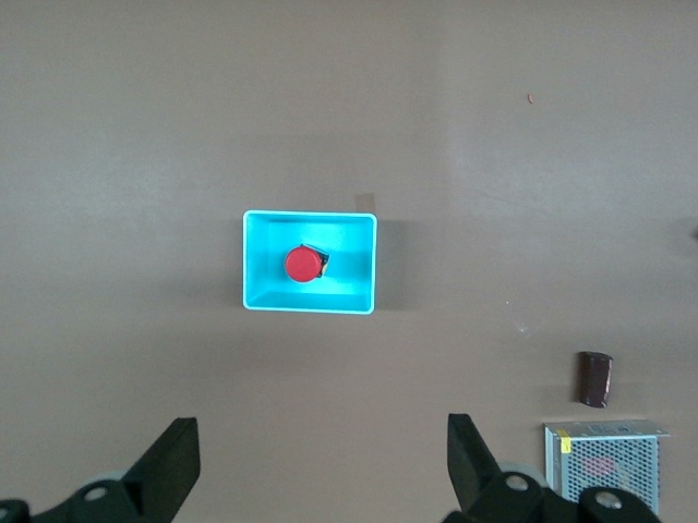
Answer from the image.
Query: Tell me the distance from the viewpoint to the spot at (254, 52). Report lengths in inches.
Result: about 20.0 in
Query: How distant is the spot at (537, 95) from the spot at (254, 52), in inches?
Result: about 13.4 in
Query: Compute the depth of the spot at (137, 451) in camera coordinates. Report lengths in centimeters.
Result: about 57.3 cm
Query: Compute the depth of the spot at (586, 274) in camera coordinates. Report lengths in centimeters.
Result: about 51.2 cm
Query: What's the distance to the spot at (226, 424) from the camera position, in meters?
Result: about 0.562 m
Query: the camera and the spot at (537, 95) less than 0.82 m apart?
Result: yes
